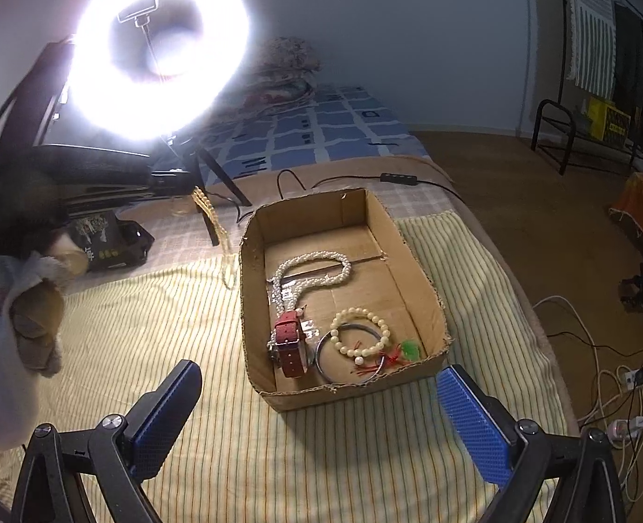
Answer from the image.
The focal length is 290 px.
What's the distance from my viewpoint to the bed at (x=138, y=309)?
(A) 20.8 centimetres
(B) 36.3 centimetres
(B) 36.3 centimetres
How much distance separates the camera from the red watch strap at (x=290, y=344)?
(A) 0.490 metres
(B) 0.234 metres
(B) 0.234 metres
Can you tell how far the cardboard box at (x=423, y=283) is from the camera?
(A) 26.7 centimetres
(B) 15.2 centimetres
(A) 26.7 centimetres
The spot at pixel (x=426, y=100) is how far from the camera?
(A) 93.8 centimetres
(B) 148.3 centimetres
(B) 148.3 centimetres
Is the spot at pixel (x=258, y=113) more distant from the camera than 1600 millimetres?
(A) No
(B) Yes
(A) No
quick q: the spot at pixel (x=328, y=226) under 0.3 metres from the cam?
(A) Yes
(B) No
(B) No
